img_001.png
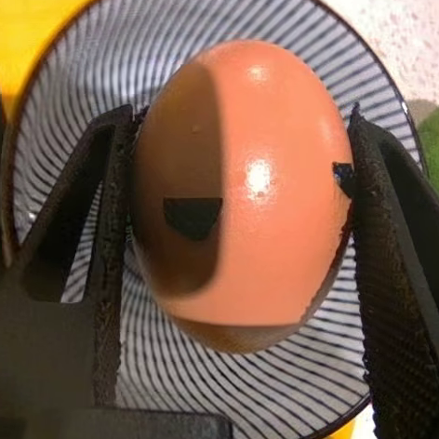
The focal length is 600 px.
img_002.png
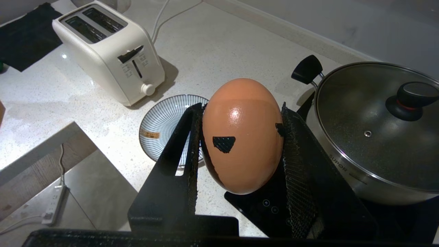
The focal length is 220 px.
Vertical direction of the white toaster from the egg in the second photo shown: up
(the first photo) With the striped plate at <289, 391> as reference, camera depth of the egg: closer.
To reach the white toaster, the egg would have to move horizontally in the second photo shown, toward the left.
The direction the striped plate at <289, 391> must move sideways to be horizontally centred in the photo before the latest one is left.
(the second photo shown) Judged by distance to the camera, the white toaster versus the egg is farther.
